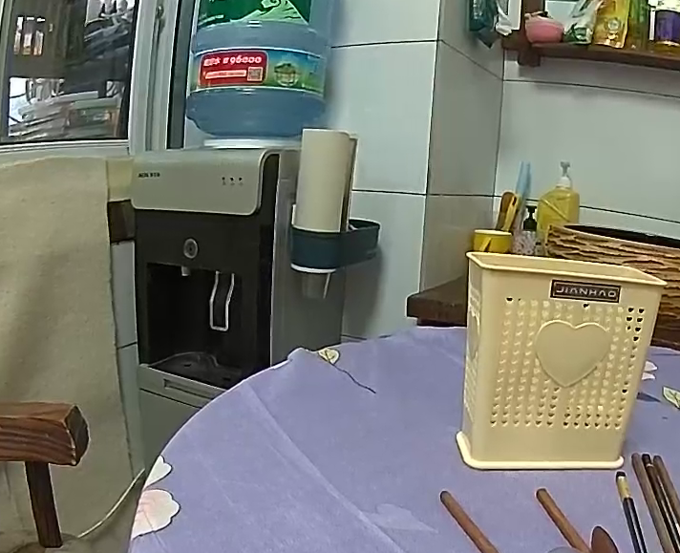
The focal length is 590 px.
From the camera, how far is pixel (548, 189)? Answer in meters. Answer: 1.340 m from the camera.
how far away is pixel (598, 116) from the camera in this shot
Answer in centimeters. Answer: About 125.9 cm.
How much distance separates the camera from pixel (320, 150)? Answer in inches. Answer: About 36.5 in from the camera.
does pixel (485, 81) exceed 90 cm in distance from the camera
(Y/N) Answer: Y
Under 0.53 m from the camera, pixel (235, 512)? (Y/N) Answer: Y
